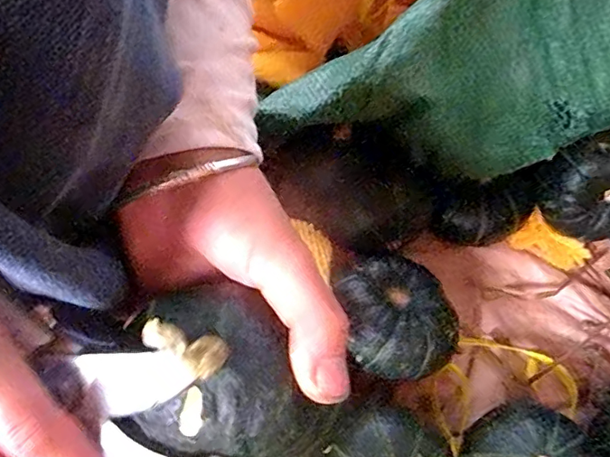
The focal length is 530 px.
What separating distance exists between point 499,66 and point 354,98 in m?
0.10

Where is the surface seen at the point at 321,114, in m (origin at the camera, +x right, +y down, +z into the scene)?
(0.011, -0.088, 0.414)

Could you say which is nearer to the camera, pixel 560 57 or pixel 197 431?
pixel 197 431

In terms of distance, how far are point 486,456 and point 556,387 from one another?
104mm

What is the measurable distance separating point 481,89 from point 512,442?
0.25 metres

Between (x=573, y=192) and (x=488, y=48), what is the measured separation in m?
0.14

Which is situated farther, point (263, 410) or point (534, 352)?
point (534, 352)

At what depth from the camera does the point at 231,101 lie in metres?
0.22

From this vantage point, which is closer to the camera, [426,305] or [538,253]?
[426,305]

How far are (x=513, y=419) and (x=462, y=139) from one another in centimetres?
20.2

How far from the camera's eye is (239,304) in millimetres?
194

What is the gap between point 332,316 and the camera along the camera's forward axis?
185 mm

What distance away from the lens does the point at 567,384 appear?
1.415 ft

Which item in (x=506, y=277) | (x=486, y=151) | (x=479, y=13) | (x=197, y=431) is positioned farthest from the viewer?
(x=506, y=277)

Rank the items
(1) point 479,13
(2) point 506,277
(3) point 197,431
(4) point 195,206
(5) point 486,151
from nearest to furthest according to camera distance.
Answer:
(3) point 197,431
(4) point 195,206
(1) point 479,13
(5) point 486,151
(2) point 506,277

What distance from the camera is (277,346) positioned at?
18.9 centimetres

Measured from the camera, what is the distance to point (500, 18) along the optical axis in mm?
373

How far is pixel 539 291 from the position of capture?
0.47m

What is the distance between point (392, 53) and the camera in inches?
14.84

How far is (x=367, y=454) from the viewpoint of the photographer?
13.35 inches

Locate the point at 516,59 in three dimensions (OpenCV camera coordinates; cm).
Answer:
(14.5, -11.7, 38.8)

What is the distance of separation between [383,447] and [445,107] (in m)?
0.24

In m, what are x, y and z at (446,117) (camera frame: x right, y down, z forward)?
(0.100, -0.078, 0.391)
